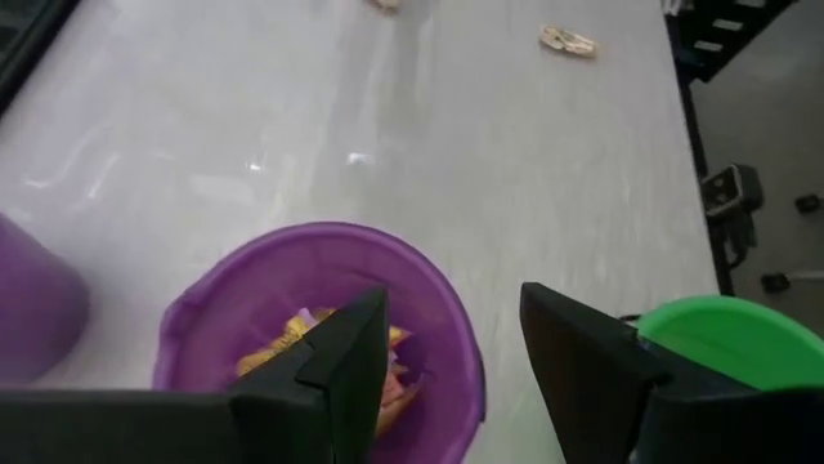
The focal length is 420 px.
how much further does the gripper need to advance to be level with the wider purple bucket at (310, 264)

0.148 metres

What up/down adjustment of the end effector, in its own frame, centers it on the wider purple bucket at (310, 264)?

0.053 metres down

